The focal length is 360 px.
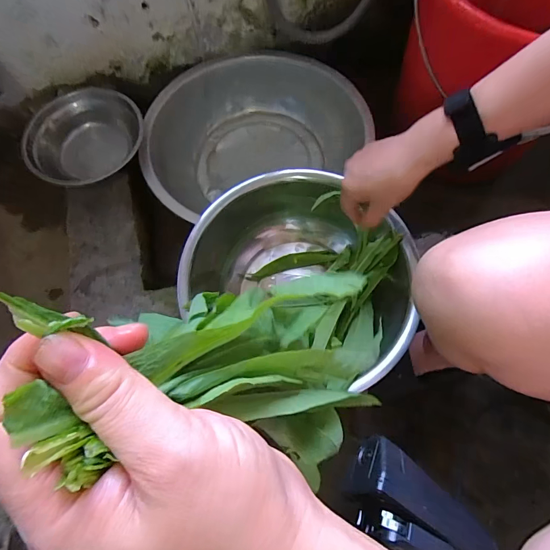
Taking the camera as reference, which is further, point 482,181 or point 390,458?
point 482,181

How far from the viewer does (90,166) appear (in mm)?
666

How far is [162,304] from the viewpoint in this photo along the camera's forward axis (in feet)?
1.855

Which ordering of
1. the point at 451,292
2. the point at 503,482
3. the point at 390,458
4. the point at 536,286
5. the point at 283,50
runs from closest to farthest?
the point at 390,458
the point at 536,286
the point at 451,292
the point at 503,482
the point at 283,50

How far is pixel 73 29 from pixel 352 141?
562mm

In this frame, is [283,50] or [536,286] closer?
[536,286]

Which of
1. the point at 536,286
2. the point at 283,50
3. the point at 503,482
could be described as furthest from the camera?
the point at 283,50

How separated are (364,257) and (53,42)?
2.284ft

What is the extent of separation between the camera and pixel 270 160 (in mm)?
743

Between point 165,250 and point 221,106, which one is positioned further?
point 221,106

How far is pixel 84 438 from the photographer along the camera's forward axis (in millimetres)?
110

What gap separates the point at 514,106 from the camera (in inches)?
11.69

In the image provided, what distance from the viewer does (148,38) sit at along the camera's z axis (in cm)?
70.5

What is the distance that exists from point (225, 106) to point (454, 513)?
779mm

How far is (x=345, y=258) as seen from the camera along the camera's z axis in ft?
1.788

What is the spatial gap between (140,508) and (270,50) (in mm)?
839

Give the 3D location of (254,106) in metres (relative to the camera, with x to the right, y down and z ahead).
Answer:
(-0.043, -0.358, 0.772)

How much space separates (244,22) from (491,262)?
702 millimetres

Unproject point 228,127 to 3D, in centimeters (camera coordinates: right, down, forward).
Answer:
(-9.9, -31.4, 77.2)

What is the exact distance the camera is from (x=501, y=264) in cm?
23.4

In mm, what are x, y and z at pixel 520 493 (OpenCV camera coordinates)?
(383, 341, 567)

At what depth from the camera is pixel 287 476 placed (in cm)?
12.7

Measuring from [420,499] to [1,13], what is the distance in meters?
0.885
